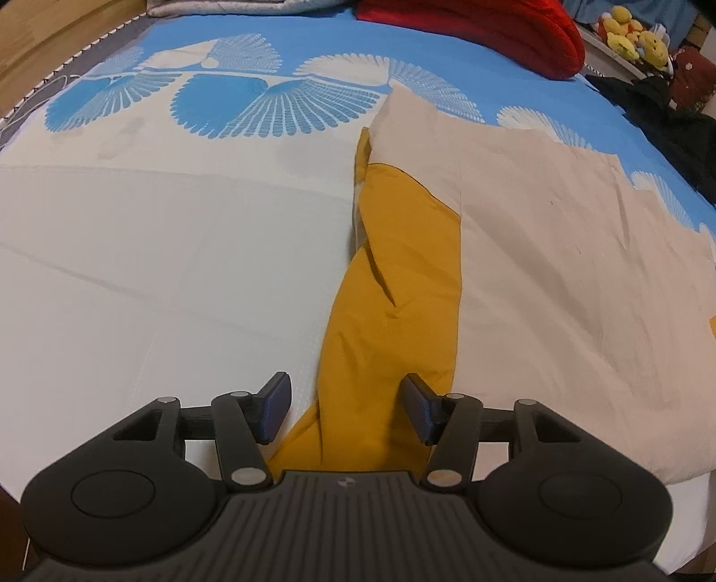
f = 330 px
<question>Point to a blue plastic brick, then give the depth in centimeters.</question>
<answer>Not in frame</answer>
